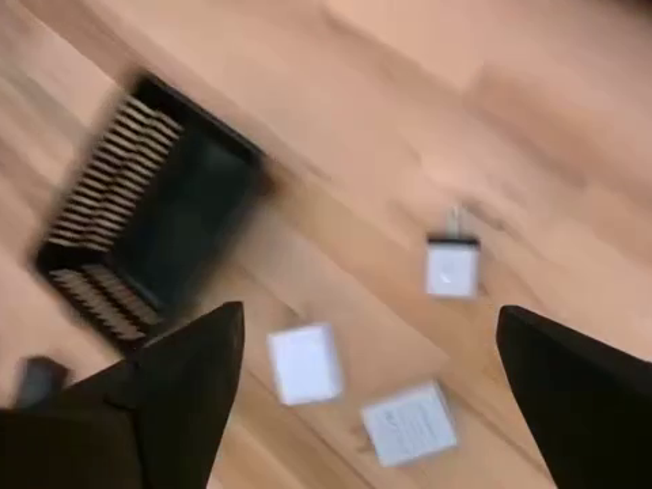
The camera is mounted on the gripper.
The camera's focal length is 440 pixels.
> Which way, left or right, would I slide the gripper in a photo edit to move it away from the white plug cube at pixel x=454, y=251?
Left.
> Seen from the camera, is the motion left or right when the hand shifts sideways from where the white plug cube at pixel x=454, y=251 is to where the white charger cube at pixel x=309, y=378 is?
Left.
